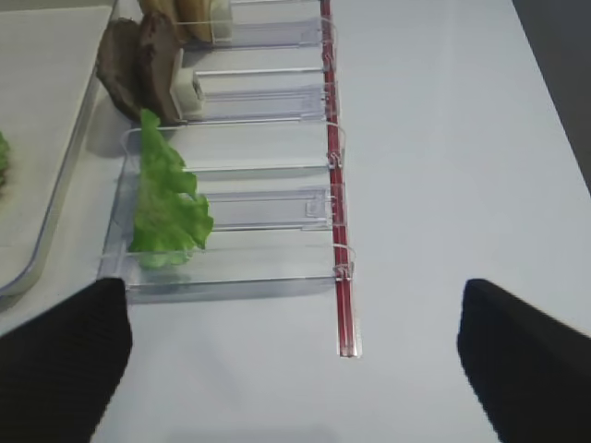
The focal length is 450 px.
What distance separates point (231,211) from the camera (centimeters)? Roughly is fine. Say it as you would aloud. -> thirty-seven centimetres
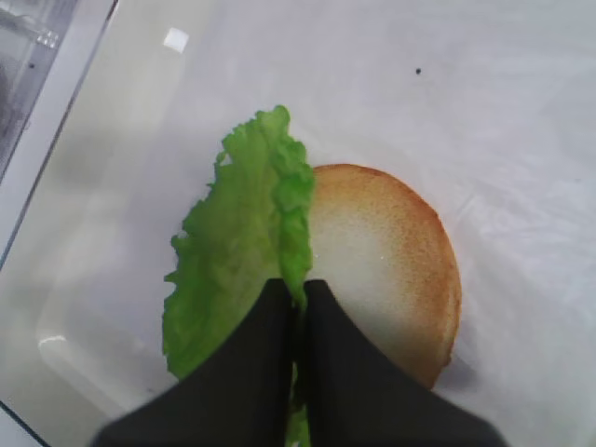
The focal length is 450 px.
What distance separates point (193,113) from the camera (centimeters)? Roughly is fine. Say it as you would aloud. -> twenty centimetres
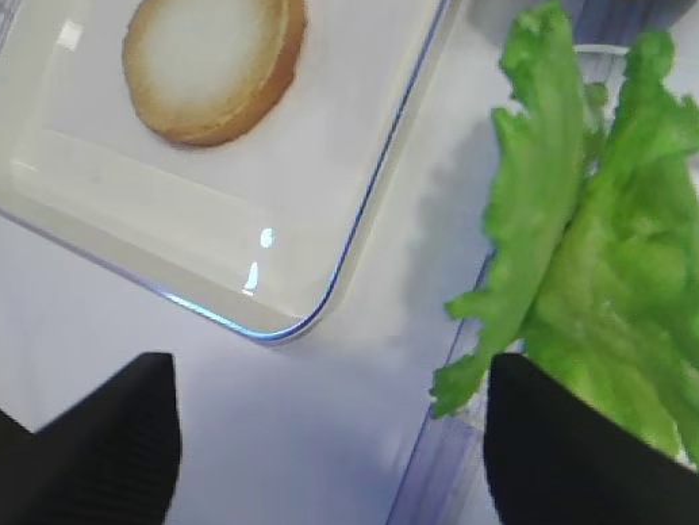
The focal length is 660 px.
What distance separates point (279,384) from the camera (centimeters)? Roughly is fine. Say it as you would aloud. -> twenty-seven centimetres
